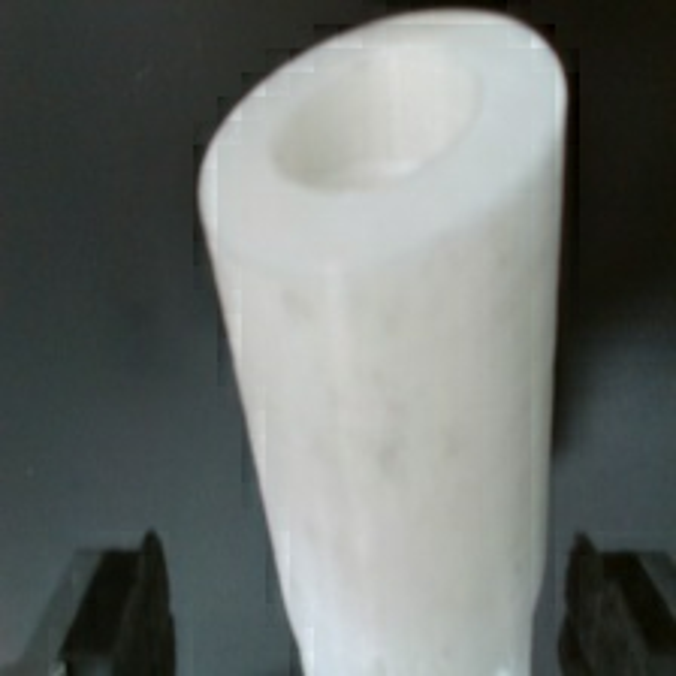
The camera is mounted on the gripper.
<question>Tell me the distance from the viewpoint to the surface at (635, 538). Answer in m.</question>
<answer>0.103 m.</answer>
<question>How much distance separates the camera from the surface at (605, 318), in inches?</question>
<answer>3.7 in.</answer>
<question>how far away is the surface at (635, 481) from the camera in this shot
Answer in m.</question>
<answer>0.100 m.</answer>
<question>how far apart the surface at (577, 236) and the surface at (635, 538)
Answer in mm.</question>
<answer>42 mm.</answer>
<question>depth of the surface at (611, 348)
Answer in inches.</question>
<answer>3.7 in.</answer>
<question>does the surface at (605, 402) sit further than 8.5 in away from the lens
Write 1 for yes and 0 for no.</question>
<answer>0</answer>
